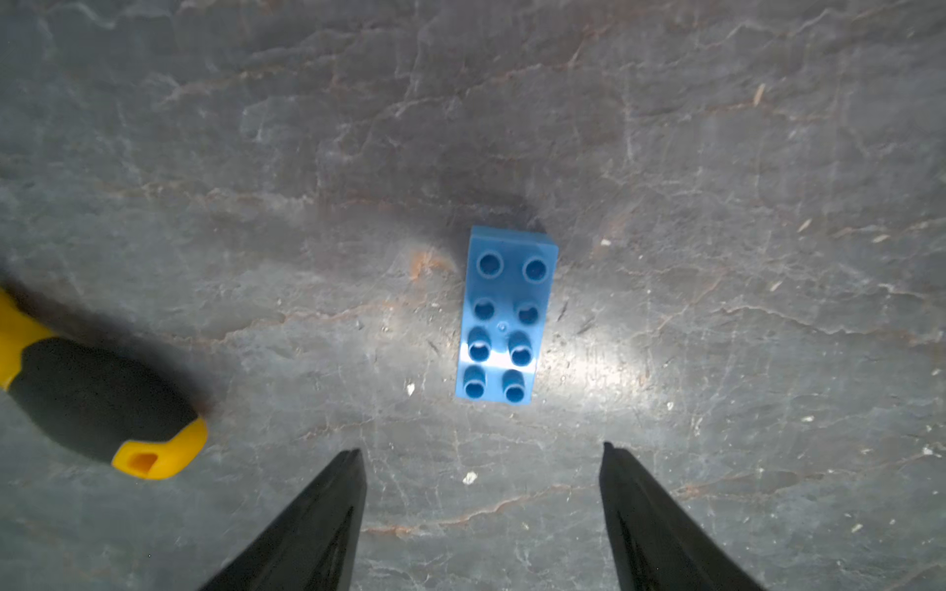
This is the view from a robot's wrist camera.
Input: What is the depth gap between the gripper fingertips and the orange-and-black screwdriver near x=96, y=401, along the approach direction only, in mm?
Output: 39mm
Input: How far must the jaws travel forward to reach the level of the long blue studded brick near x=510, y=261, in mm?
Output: 46mm
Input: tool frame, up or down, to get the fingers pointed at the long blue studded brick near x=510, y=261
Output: Up
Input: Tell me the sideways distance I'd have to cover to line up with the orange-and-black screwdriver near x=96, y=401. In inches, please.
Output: Left by 6.2in
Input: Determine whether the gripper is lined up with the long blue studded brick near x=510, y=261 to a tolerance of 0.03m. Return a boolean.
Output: False
